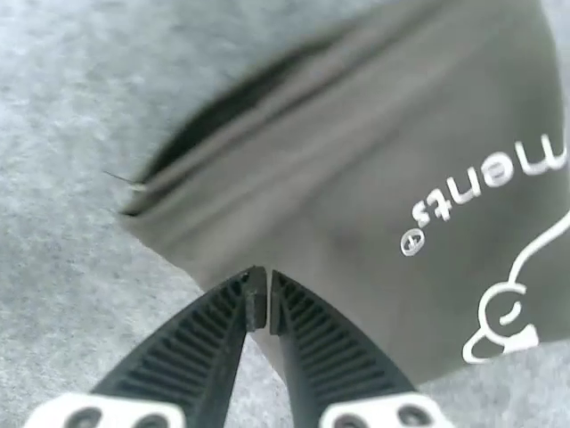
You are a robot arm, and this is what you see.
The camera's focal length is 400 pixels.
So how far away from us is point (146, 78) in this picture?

about 15.7 cm

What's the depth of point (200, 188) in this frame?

about 17.4 cm

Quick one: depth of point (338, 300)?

about 18.6 cm

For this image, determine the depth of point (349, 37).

about 15.2 cm

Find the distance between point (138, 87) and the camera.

about 15.9 cm

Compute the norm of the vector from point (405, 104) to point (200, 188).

about 9.2 cm

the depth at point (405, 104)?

about 16.1 cm

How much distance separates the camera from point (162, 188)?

about 17.5 cm

